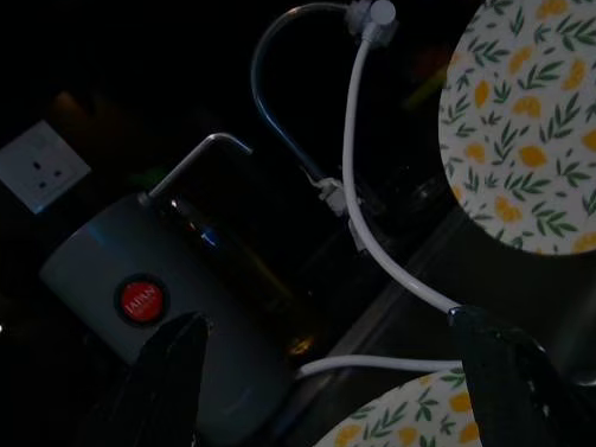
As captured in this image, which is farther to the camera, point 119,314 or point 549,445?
point 119,314

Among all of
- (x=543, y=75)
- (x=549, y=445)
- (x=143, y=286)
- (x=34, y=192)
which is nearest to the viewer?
(x=549, y=445)

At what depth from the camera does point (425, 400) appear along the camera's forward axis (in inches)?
9.10

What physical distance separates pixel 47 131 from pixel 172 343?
22.00 inches

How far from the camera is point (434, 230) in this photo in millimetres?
535

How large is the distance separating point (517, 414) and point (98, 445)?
6.6 cm

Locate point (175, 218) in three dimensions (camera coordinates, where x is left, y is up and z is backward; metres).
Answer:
(0.122, 0.004, -0.479)

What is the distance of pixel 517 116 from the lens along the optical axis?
27.9cm

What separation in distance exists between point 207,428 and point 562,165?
354 mm

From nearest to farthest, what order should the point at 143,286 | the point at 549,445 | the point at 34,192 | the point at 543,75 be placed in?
the point at 549,445 < the point at 543,75 < the point at 143,286 < the point at 34,192

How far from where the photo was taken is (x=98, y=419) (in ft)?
0.23

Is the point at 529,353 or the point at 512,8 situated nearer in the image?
the point at 529,353

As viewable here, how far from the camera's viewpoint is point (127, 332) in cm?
41.8

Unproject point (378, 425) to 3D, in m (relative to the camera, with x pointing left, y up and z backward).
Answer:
(-0.041, -0.102, -0.238)

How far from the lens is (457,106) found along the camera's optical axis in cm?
30.5

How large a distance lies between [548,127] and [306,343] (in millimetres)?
332

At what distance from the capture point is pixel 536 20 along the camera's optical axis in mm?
270

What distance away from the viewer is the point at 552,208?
255 millimetres

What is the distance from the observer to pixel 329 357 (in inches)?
19.21

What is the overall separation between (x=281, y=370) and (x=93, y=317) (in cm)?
18.0

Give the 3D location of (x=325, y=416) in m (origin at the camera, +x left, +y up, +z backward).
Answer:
(-0.025, -0.180, -0.439)

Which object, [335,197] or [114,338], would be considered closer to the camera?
[114,338]
